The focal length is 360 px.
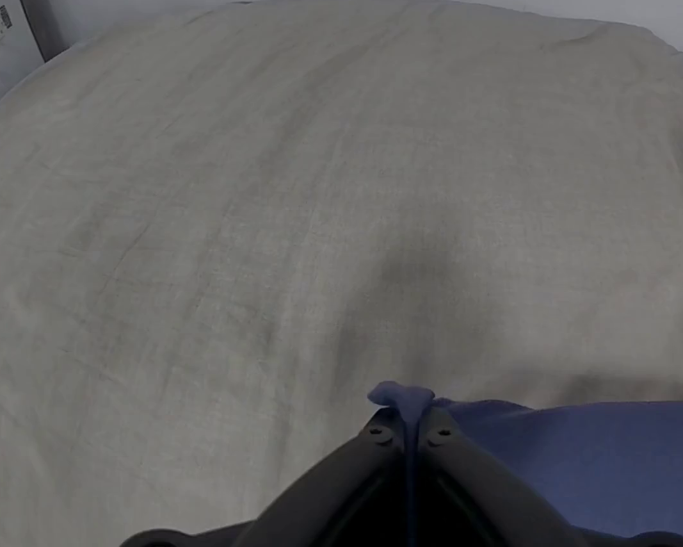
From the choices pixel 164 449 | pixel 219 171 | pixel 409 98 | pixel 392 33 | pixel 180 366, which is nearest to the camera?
pixel 164 449

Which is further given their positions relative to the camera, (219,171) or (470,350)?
(219,171)

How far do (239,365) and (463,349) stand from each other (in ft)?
0.39

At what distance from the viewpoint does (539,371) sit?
167mm

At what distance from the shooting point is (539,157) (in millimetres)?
252

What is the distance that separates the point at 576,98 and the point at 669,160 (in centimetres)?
12.2

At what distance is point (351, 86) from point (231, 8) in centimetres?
49.2

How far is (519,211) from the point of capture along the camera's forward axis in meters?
0.22

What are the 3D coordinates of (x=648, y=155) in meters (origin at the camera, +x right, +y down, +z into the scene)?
(0.282, -0.110, 0.242)

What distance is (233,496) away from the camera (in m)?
0.15

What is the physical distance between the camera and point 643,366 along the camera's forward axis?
0.507ft

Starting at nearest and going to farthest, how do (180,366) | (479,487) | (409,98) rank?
(479,487), (180,366), (409,98)

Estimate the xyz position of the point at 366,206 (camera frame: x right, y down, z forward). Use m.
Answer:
(0.016, -0.045, 0.240)

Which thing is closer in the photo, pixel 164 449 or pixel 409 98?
pixel 164 449

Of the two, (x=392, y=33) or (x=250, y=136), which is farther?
(x=392, y=33)

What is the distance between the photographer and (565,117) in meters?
0.28

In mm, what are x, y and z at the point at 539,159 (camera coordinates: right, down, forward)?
(156, -91, 250)

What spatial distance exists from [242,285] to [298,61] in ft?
1.00

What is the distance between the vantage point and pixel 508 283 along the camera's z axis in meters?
0.20

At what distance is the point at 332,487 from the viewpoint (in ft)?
0.24

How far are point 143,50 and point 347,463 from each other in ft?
2.31

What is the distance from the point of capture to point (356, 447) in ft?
0.29

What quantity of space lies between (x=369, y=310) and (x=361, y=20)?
475 mm
